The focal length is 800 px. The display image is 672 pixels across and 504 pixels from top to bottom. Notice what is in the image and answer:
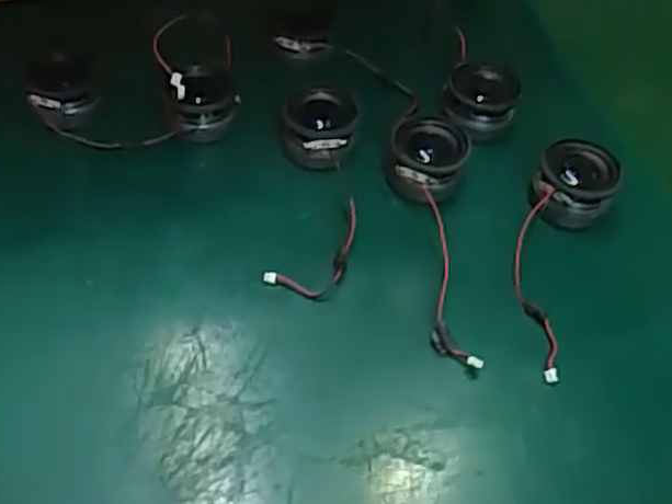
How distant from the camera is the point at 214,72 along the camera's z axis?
1.335 feet

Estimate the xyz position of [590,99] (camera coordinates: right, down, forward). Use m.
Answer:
(0.163, -0.098, 0.519)

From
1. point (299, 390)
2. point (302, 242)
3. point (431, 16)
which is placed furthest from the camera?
point (431, 16)

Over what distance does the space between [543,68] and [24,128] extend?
0.304m

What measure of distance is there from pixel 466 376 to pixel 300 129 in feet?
0.467

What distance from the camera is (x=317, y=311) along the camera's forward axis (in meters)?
0.353

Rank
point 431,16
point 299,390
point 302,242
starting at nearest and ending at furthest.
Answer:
1. point 299,390
2. point 302,242
3. point 431,16

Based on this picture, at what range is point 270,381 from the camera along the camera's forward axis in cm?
32.9

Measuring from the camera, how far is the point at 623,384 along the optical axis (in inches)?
13.29

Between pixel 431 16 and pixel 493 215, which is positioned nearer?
pixel 493 215

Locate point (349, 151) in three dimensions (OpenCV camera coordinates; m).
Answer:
(0.006, -0.050, 0.398)

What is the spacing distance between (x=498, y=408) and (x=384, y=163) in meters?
0.135

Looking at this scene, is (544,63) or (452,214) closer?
(452,214)

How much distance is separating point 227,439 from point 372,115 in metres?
0.183

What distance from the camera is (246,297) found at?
35.2 centimetres

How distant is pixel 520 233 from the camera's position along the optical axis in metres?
0.372

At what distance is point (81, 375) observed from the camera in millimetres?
326

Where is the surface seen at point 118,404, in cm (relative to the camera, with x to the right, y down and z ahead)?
(-8.7, 6.1, 31.9)

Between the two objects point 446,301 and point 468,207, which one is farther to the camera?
point 468,207

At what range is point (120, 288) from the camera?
13.77 inches

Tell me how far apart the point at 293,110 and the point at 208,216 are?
2.67 inches

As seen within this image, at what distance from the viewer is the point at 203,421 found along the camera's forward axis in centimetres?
31.5

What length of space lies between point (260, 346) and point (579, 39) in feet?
1.074
